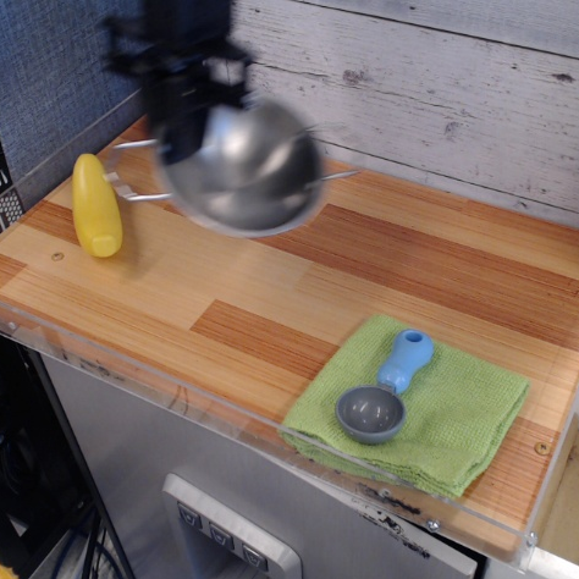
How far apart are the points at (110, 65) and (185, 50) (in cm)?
6.6
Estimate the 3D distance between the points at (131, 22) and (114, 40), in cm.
1.4
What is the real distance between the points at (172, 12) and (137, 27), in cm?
4.3
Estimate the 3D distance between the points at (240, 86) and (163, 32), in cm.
4.8
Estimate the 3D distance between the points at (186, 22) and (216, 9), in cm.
2.5
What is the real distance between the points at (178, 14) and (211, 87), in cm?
3.9
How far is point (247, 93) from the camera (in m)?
0.377
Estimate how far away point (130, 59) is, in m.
0.414
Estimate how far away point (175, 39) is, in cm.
37.5
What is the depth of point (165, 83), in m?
0.402
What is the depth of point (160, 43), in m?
0.381
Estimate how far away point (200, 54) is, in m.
0.373
